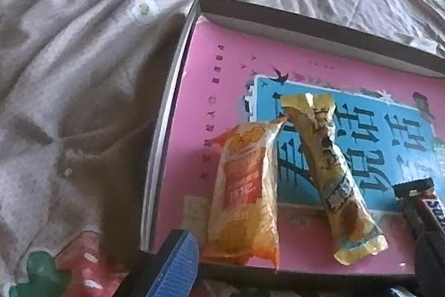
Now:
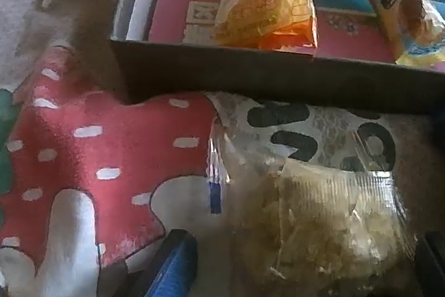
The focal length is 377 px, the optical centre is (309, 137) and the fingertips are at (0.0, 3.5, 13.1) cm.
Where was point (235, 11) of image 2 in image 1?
[223, 234]
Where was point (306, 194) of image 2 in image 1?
out of view
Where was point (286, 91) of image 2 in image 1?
[255, 280]
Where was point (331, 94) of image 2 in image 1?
[286, 283]
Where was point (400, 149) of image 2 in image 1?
out of view
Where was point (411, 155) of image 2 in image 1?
out of view
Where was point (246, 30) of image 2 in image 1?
[231, 251]
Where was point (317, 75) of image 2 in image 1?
[277, 275]
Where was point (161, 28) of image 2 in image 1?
[164, 218]
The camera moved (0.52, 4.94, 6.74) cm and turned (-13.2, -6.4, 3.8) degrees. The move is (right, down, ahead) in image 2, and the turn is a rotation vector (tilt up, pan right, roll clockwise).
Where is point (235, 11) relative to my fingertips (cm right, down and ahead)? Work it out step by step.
Same point in image 1: (223, 234)
Lens distortion: too large to triangulate
Depth by eye ≈ 12.0 cm
Right of the camera ≈ -2.5 cm
Down from the camera ≈ -4.2 cm
From the fingertips = (right, down, depth) - fingertips = (-2.5, -4.2, 12.0) - (0.0, 3.5, 13.1) = (-2.5, -7.7, -1.1) cm
Between the fingers? no
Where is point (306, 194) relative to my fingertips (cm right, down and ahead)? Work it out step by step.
Same point in image 1: out of view, so can't triangulate
Depth by eye ≈ 10.4 cm
Right of the camera = (x - centre x) * depth / focal length = (306 - 309) * 10.4 / 377 = -0.1 cm
Down from the camera = (y - centre y) * depth / focal length = (194 - 137) * 10.4 / 377 = 1.6 cm
From the fingertips = (right, down, depth) - fingertips = (-0.1, 1.6, 10.4) - (0.0, 3.5, 13.1) = (-0.1, -1.9, -2.7) cm
Between the fingers? no
